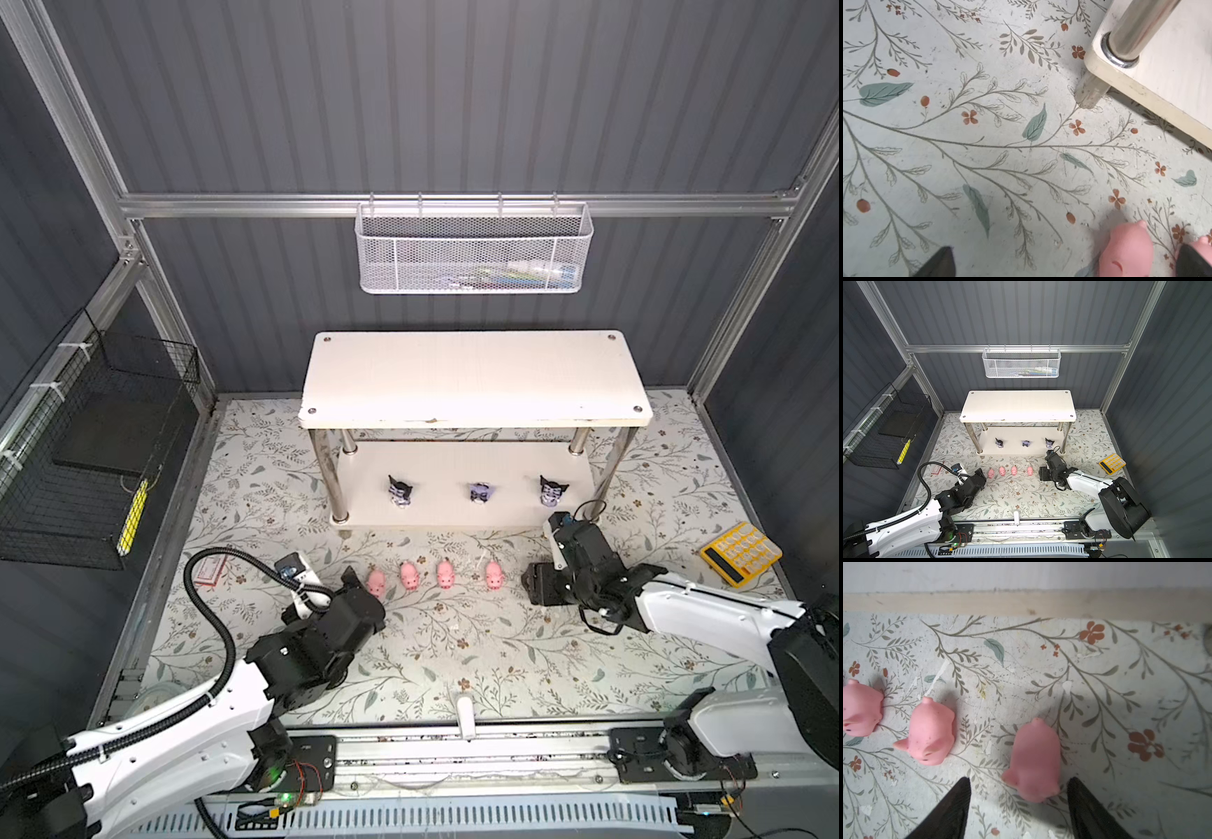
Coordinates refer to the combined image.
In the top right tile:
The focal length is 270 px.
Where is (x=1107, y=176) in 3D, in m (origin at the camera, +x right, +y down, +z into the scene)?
(0.066, 0.028, 0.220)

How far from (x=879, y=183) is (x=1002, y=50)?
131 millimetres

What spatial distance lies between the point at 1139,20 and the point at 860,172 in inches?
7.50

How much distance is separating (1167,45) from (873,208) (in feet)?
0.75

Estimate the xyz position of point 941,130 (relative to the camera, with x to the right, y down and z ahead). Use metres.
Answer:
(-0.059, -0.007, 0.205)

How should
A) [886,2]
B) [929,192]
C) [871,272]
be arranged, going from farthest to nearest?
1. [886,2]
2. [929,192]
3. [871,272]

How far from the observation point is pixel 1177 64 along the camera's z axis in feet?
0.64

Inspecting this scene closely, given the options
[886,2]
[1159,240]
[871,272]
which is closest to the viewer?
[871,272]

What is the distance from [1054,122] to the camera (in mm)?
227

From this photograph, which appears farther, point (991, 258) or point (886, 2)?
point (886, 2)

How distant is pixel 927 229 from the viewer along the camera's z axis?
0.596 ft

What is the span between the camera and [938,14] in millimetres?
241

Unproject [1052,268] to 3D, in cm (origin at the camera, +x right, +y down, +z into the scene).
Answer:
(1.8, 7.8, 18.8)

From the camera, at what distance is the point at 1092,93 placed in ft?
0.72

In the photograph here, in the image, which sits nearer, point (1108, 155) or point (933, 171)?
point (933, 171)

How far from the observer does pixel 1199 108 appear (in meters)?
0.18

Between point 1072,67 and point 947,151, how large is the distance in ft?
0.43

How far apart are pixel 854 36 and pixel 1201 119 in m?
0.26

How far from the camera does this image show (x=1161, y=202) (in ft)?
0.73

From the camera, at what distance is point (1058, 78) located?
0.804ft

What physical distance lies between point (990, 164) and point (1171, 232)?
0.15 metres

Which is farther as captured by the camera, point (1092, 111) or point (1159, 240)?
point (1092, 111)

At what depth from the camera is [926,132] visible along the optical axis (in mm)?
202
